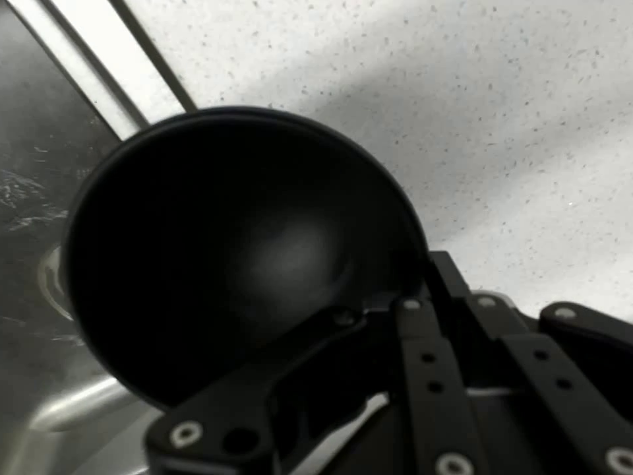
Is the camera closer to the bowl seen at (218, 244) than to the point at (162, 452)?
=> No
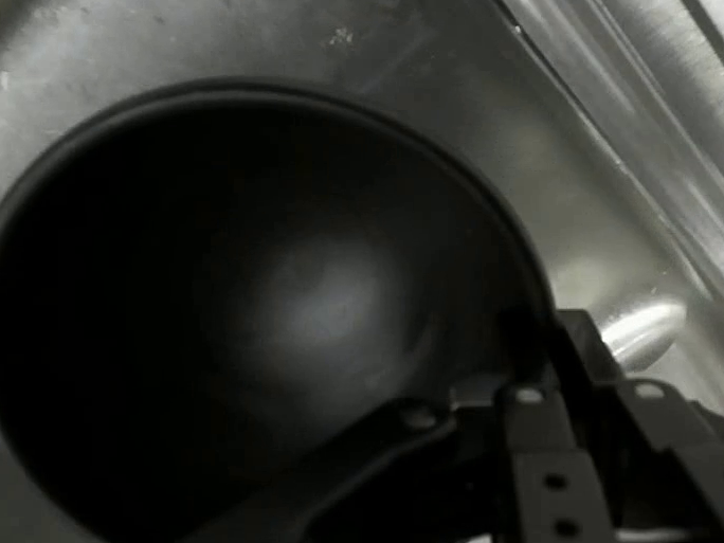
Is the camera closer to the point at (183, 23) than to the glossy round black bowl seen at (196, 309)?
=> No
